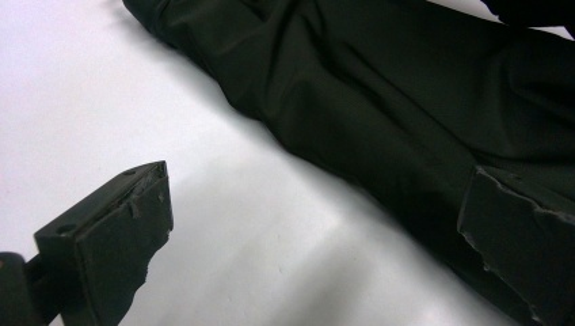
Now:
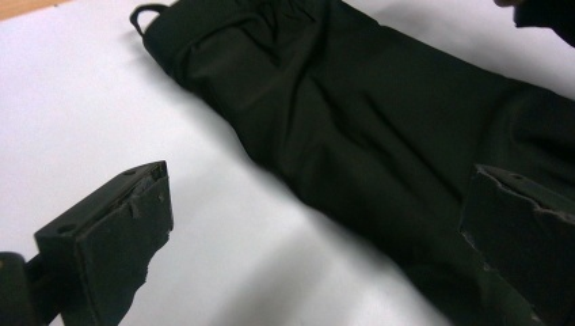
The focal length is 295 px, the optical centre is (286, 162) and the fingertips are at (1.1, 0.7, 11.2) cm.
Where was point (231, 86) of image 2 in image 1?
[211, 34]
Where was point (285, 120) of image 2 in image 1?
[268, 65]
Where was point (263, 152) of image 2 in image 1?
[245, 98]
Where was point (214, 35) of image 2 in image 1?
out of view
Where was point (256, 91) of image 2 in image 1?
[238, 38]
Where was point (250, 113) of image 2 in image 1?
[230, 56]
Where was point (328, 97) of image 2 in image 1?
[316, 36]
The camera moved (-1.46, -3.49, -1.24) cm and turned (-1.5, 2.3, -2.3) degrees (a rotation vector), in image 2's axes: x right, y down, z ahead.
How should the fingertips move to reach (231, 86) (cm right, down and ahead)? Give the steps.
Match in image 1: (211, 34)
Lens distortion: small
Without the rotation = (211, 34) rotated by (1.5, -2.3, 2.3) degrees = (203, 20)
Disparity in y = 20 - 86 = -66 px
Pixels from centre = 20 - 162 = -142 px
Depth = (focal length * move down - pixels from centre * move ahead) / disparity = (295 * (-3.49) - (-142) * (-1.24)) / (-66) = (-1029.55 - 176.08) / (-66) = -1205.63 / (-66) = 18.3 cm
Right of the camera = (x - centre x) * depth / focal length = (231 - 286) * 18.3 / 295 = -3.4 cm
Down from the camera = (y - centre y) * depth / focal length = (86 - 162) * 18.3 / 295 = -4.7 cm
From the fingertips = (right, down, depth) - fingertips = (-3.4, -4.7, 18.3) - (1.1, 0.7, 11.2) = (-4.5, -5.4, 7.1) cm
Would closing now pinch that exact spot? no
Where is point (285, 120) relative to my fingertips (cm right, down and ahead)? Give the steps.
Match in image 1: (268, 65)
Lens distortion: small
Without the rotation = (268, 65) rotated by (1.5, -2.3, 2.3) degrees = (260, 55)
Disparity in y = 55 - 120 = -65 px
Pixels from centre = 55 - 162 = -107 px
Depth = (focal length * move down - pixels from centre * move ahead) / disparity = (295 * (-3.49) - (-107) * (-1.24)) / (-65) = (-1029.55 - 132.68) / (-65) = -1162.23 / (-65) = 17.9 cm
Right of the camera = (x - centre x) * depth / focal length = (285 - 286) * 17.9 / 295 = -0.1 cm
Down from the camera = (y - centre y) * depth / focal length = (120 - 162) * 17.9 / 295 = -2.5 cm
From the fingertips = (right, down, depth) - fingertips = (-0.1, -2.5, 17.9) - (1.1, 0.7, 11.2) = (-1.2, -3.2, 6.7) cm
Would closing now pinch that exact spot? no
